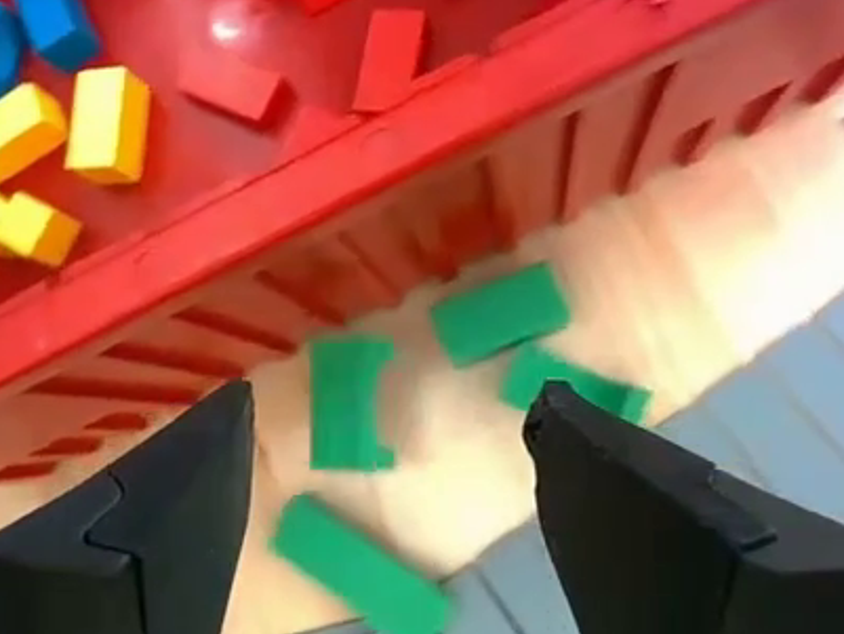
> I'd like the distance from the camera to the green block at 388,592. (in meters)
Approximately 0.323 meters.
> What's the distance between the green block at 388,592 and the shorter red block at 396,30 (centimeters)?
The distance is about 28.9 centimeters.
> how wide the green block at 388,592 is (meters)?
0.030 meters, roughly.
